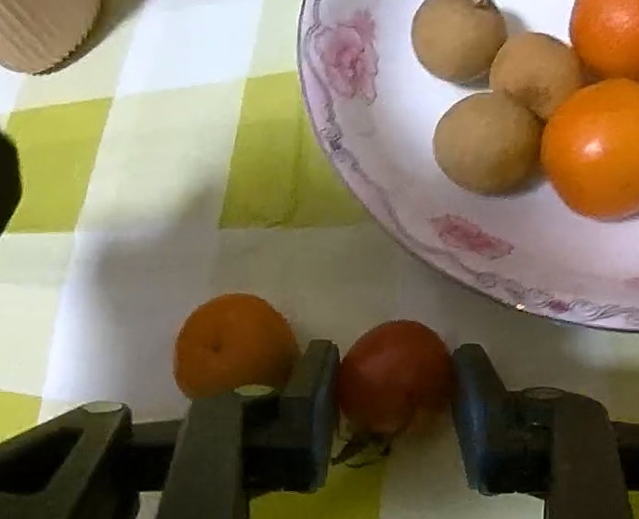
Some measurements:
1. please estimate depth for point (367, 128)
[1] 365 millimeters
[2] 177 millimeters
[2] 177 millimeters
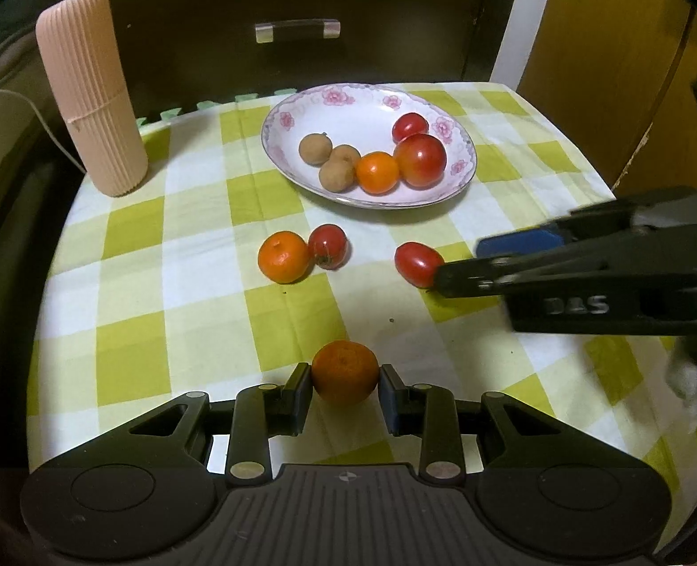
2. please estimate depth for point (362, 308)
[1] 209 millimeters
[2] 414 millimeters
[1] 209 millimeters
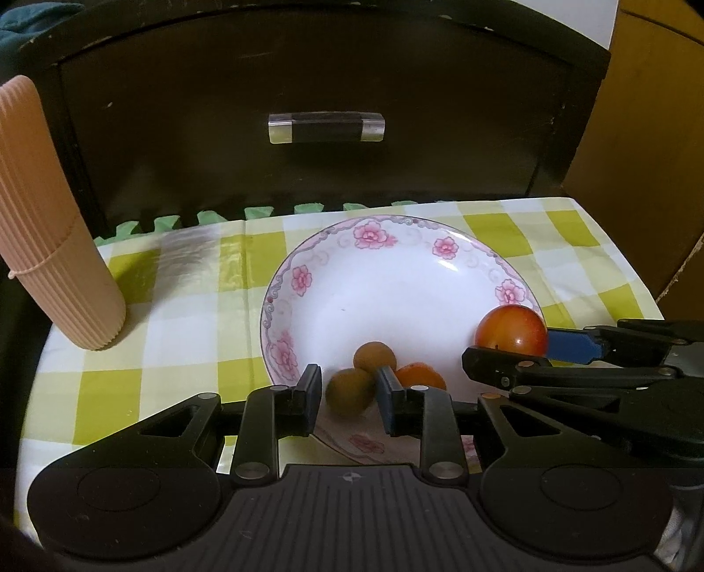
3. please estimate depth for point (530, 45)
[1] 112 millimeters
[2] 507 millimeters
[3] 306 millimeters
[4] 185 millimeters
[4] 185 millimeters
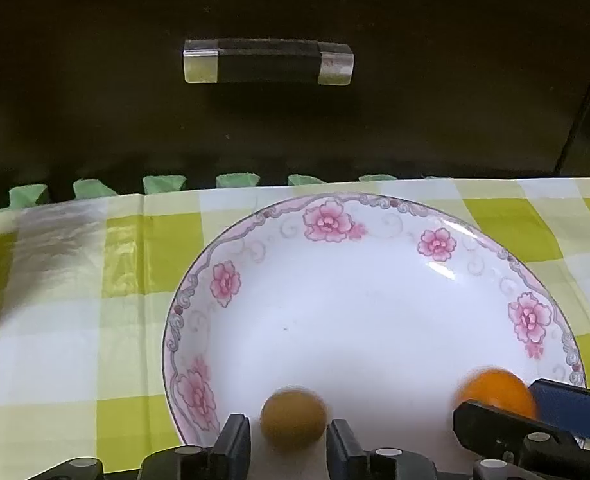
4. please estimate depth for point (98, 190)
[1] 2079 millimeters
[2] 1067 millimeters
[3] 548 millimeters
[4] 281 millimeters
[4] 281 millimeters
